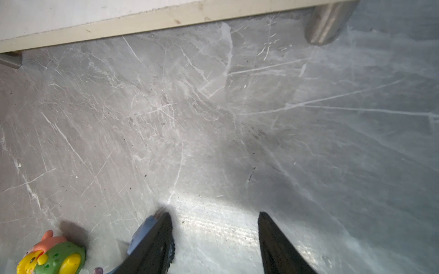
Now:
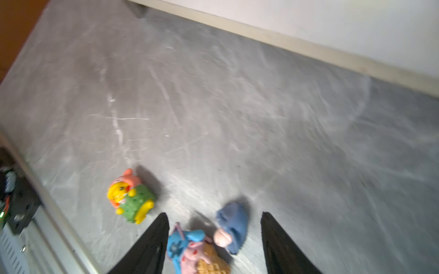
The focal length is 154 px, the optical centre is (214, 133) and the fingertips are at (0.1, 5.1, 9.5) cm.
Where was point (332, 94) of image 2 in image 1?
[201, 58]
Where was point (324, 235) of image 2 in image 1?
[240, 208]
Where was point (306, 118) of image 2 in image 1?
[188, 95]
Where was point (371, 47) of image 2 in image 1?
out of view
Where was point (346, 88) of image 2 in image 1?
[211, 46]
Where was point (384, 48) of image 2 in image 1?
out of view
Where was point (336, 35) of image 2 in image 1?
out of view
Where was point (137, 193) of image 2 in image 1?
[50, 257]
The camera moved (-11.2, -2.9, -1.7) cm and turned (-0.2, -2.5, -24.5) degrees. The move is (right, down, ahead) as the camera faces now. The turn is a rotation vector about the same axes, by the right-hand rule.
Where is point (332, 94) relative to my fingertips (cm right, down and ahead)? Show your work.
Same point in image 1: (201, 58)
Lens distortion: small
Without the rotation = (201, 58) rotated by (0.2, 2.5, 24.5) degrees = (240, 60)
Shift in x = 240 - 332 = -92 px
Pixels from centre = 240 - 214 = 26 px
Depth = (focal length × move right - pixels from centre × move ahead) / shift = (154 × (-11.2) - 26 × (-1.7)) / (-92) = (-1724.8 - (-44.2)) / (-92) = -1680.6 / (-92) = 18.3 cm
Right of the camera ≈ 14.0 cm
Down from the camera ≈ -4.3 cm
From the fingertips = (right, down, depth) - fingertips = (14.0, -4.3, 18.3) - (0.1, 5.1, 9.5) = (13.9, -9.4, 8.8) cm
Between the fingers? no
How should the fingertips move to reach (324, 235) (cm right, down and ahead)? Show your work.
Same point in image 1: (240, 208)
Lens distortion: small
Without the rotation = (240, 208) rotated by (0.2, 2.5, 24.5) degrees = (213, 213)
Shift in x = 213 - 324 = -111 px
Pixels from centre = 213 - 214 = -1 px
Depth = (focal length × move right - pixels from centre × move ahead) / shift = (154 × (-11.2) - (-1) × (-1.7)) / (-111) = (-1724.8 - 1.7) / (-111) = -1726.5 / (-111) = 15.6 cm
Right of the camera ≈ 11.2 cm
Down from the camera ≈ 9.7 cm
From the fingertips = (right, down, depth) - fingertips = (11.2, 9.7, 15.6) - (0.1, 5.1, 9.5) = (11.1, 4.6, 6.1) cm
Between the fingers? no
